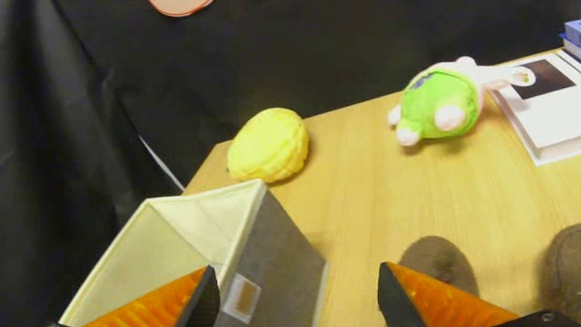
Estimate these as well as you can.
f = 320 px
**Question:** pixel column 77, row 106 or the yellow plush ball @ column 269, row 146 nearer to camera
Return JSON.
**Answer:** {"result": "yellow plush ball @ column 269, row 146"}

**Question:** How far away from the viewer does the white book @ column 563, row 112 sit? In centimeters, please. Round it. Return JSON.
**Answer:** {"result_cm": 31}

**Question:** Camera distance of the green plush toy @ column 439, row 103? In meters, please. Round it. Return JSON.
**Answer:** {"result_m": 0.39}

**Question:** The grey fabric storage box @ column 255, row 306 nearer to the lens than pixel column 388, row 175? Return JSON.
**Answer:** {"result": true}

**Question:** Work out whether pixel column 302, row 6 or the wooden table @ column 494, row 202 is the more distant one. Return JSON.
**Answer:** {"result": "pixel column 302, row 6"}

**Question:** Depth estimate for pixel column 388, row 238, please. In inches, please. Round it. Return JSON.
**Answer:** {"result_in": 15}

